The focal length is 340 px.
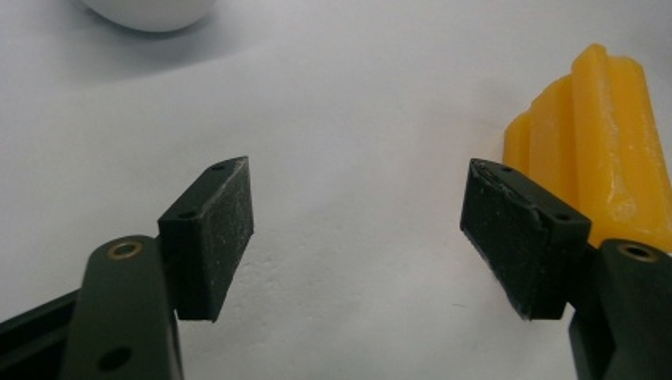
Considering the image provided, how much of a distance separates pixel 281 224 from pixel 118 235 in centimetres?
7.0

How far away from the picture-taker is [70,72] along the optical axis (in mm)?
181

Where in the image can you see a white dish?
(149, 13)

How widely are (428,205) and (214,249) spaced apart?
0.131 metres

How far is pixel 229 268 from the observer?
89mm

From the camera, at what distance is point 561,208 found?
7.6cm

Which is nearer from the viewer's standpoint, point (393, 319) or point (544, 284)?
point (544, 284)

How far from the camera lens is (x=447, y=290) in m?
0.163

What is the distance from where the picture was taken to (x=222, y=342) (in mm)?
133

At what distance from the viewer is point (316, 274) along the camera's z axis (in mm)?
154

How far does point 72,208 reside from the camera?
14.7 cm

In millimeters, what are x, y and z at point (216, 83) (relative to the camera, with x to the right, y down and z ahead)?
(-68, -61, 198)

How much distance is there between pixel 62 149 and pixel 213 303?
136 mm

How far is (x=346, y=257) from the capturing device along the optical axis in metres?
0.161

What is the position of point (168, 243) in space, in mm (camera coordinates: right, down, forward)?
(-35, 12, 73)

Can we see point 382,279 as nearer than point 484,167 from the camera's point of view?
No

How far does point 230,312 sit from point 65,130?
0.121 meters

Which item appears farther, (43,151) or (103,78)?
(103,78)

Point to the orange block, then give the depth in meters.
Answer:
(591, 135), 0.141 meters
